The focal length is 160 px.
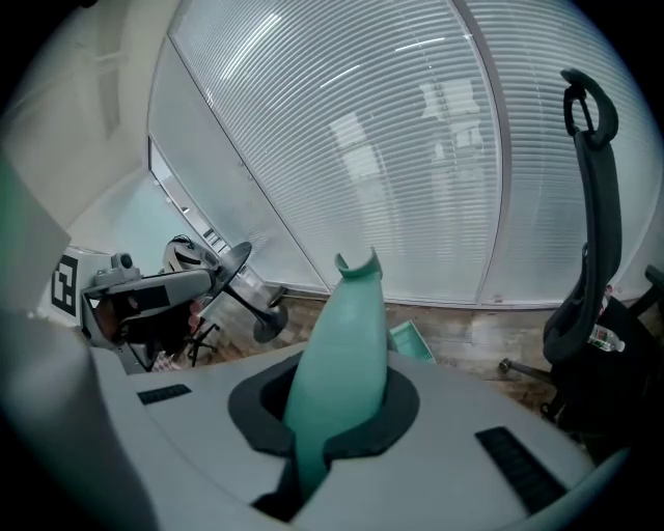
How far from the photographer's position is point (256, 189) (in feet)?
2.766

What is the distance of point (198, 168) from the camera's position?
90.0 cm

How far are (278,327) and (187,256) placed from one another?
960 millimetres

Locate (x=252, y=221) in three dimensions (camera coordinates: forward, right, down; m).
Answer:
(1.106, -0.605, -0.324)

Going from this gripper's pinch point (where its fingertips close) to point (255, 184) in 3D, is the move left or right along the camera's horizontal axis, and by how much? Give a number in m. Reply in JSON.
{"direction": "left", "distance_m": 0.442}

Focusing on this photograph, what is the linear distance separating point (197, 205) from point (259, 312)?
1333 mm

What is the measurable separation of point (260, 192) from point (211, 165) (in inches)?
19.44

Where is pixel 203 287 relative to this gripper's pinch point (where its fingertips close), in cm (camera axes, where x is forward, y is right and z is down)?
(2.3, -11.9, -2.9)

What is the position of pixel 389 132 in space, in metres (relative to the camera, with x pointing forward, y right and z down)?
(0.424, 0.198, -0.450)

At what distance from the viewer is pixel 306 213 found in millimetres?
852

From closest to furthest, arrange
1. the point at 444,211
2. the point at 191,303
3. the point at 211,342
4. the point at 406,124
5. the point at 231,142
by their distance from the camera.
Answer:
1. the point at 191,303
2. the point at 406,124
3. the point at 444,211
4. the point at 231,142
5. the point at 211,342

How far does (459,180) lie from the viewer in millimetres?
426

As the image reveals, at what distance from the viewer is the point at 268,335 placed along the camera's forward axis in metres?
1.333

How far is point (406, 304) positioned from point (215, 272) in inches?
56.37

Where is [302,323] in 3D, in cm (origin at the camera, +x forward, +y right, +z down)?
(130.2, -25.3, 51.9)

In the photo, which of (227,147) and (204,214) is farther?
(204,214)

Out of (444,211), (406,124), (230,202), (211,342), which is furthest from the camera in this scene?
(211,342)

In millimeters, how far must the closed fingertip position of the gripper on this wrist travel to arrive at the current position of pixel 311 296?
1430

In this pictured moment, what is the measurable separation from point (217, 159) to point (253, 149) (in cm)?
36.0

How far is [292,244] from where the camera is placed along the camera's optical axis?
1103mm

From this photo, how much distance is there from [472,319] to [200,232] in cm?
362.6

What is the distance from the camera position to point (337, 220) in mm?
802

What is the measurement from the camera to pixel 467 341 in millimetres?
670

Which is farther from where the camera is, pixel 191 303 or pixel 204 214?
pixel 204 214

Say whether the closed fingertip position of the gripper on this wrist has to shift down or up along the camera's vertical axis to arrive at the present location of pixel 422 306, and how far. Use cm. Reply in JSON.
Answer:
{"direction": "down", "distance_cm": 23.8}

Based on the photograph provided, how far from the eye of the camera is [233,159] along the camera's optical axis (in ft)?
2.401

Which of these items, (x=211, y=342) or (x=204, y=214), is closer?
(x=204, y=214)
